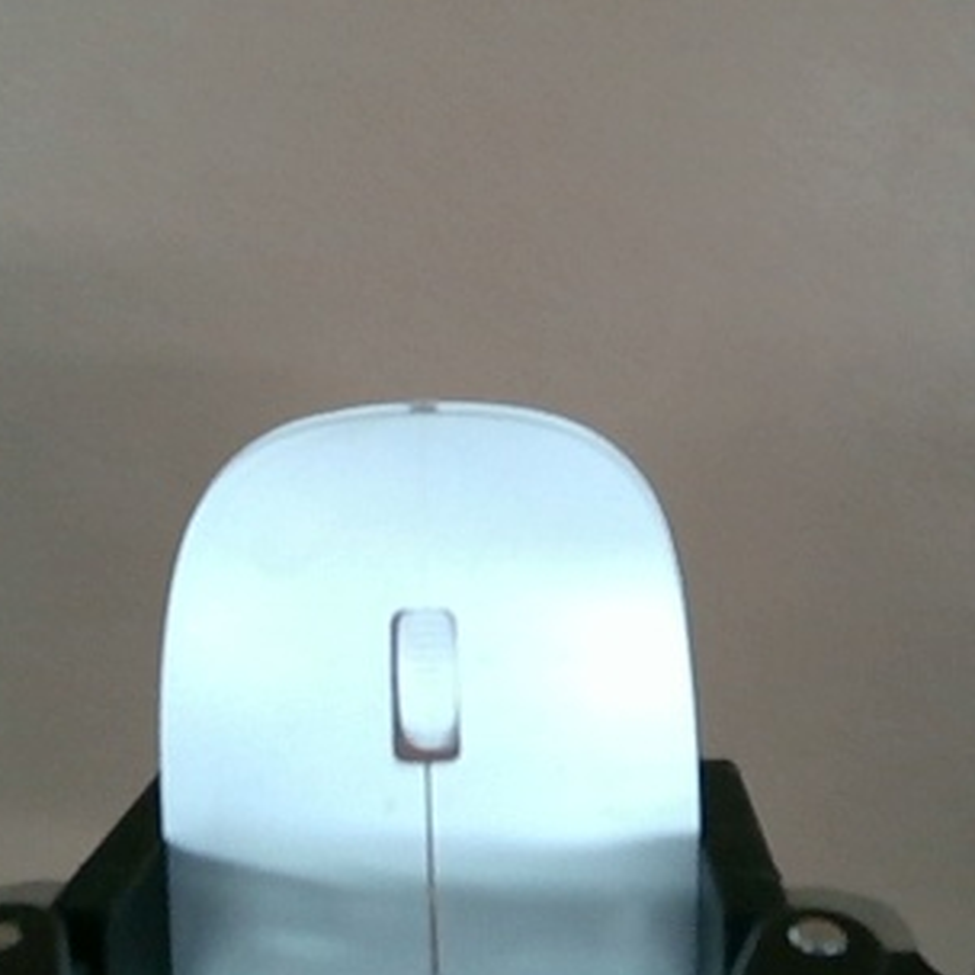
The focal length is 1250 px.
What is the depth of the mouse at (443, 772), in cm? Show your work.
True size ≈ 5.6 cm
Edges: (161, 772), (697, 772)
Size in pixels = 697 − 161 = 536 px
Distance from the camera = focal length × true size / size in pixels = 1250 × 5.6 / 536 = 13.1 cm
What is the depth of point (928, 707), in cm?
30.1
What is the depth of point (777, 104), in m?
0.285
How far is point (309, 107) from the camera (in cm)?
28.5
